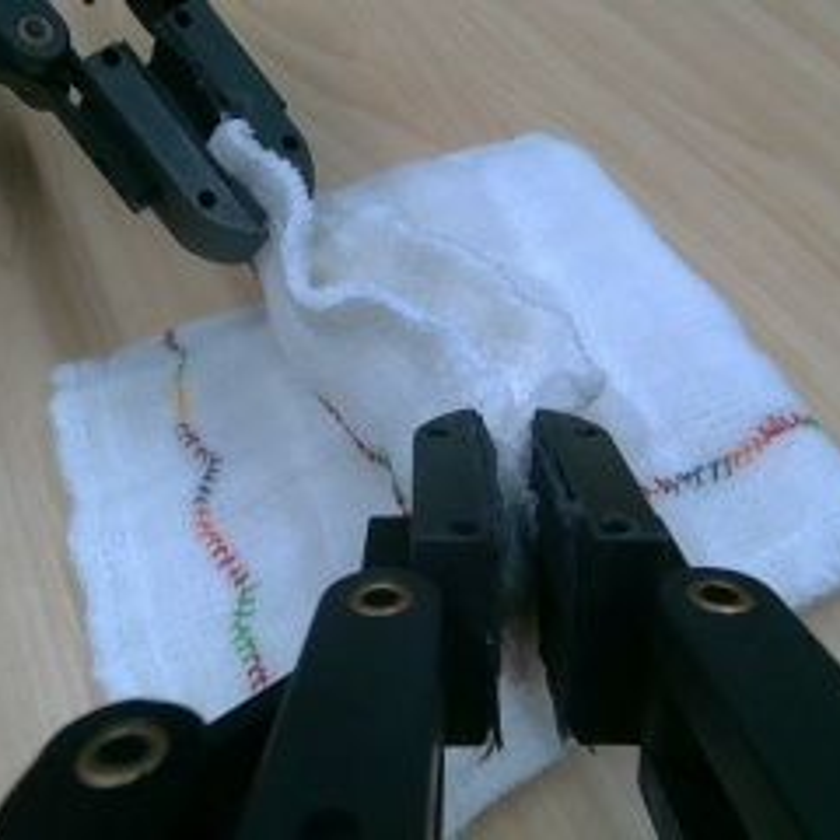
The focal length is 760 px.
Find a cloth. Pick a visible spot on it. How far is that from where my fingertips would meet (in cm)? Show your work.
Where the fingertips would meet: at (502, 478), depth ≈ 11.2 cm
Cloth: at (477, 285), depth ≈ 11.4 cm
Ahead = object depth − fingertip depth = 11.4 − 11.2 = 0.2 cm
Right of the fingertips ≈ -0.4 cm
Down from the fingertips ≈ -2.9 cm
Distance = √(ahead² + right² + down²) = √(0.2² + (-0.4)² + (-2.9)²) = 2.9 cm
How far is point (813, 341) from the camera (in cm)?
20.5
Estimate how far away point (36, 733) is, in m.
0.148
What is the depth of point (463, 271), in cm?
11.5
